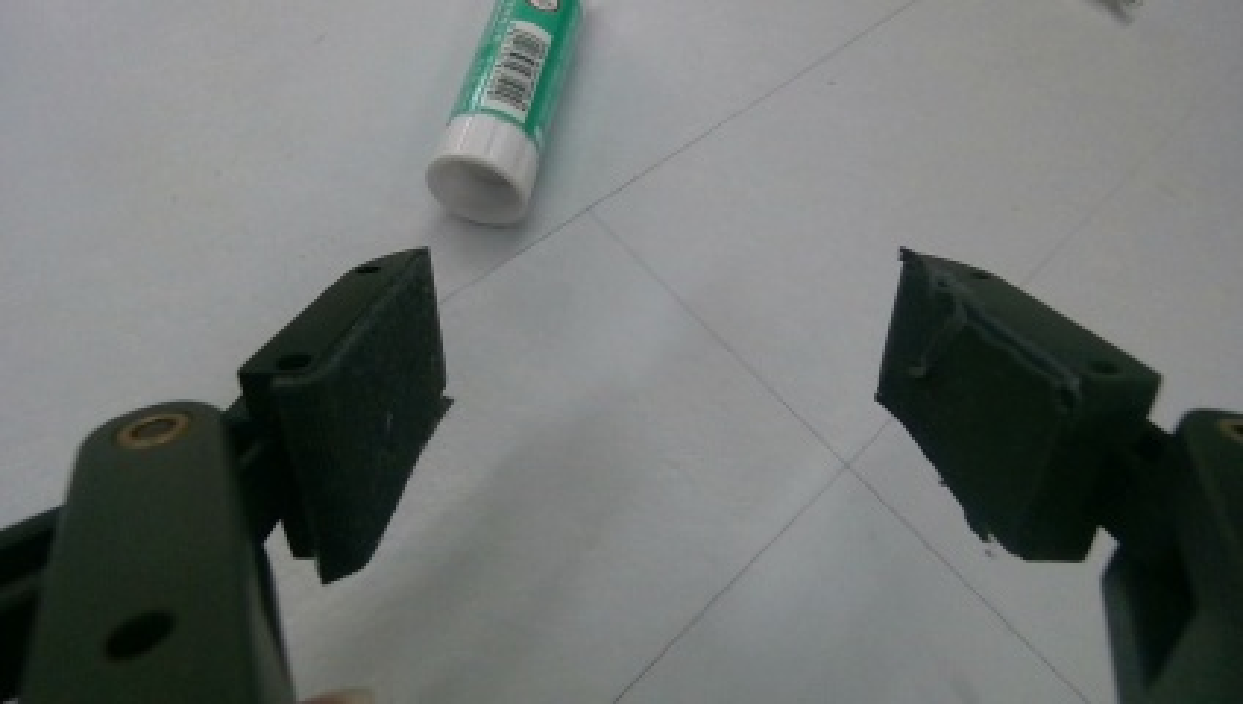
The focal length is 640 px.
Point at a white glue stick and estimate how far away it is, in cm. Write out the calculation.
Pixel: (485, 165)
Opposite edges: (460, 91), (550, 118)
Size in the image = sqrt((550 - 460)^2 + (118 - 91)^2) = 94 px
True size ≈ 2.3 cm
Distance = focal length * true size / size in the image = 640 * 2.3 / 94 = 15.7 cm
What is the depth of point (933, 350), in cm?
9.3
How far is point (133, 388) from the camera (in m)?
0.14
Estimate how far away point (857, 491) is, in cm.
14.2
